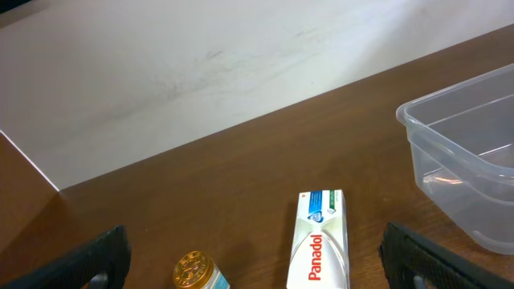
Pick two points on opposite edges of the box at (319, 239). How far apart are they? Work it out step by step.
True size: about 5.2 cm
Edges: (293, 239), (346, 239)
Size in pixels = 346 - 293 = 53 px
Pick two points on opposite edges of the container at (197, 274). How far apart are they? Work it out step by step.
True size: about 4.3 cm
Edges: (174, 270), (218, 270)
Size in pixels = 218 - 174 = 44 px
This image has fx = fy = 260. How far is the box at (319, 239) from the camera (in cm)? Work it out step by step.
Distance from the camera = focal length * true size / size in pixels = 260 * 5.2 / 53 = 25.5 cm
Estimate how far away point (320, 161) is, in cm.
40.2
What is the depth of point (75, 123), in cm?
60.0
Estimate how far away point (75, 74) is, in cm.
55.4
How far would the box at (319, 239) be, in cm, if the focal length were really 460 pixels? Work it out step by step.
Distance from the camera = focal length * true size / size in pixels = 460 * 5.2 / 53 = 45.1 cm
